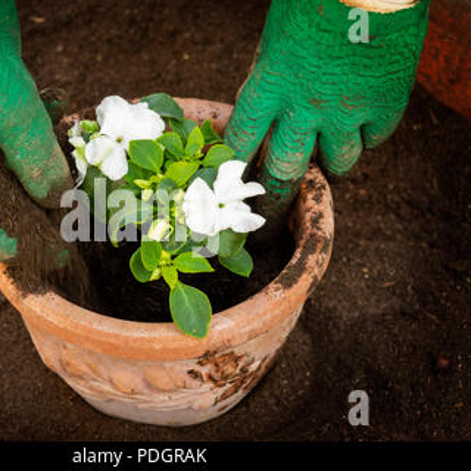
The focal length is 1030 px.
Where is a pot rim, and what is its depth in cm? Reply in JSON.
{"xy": [222, 323], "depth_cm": 55.9}
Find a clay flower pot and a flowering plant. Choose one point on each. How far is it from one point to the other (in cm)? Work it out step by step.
Clay flower pot: pixel (171, 355), depth ≈ 56.1 cm
Flowering plant: pixel (167, 196), depth ≈ 56.2 cm
Difference across the image ≈ 8.7 cm
Depth difference = 56.2 − 56.1 = 0.1 cm
Distance = √(difference across the image² + depth difference²) = √(8.7² + 0.1²) = 8.7 cm
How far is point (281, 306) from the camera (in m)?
0.570
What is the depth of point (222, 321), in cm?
55.9
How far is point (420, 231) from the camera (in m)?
0.780
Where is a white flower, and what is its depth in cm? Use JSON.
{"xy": [222, 202], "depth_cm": 55.4}
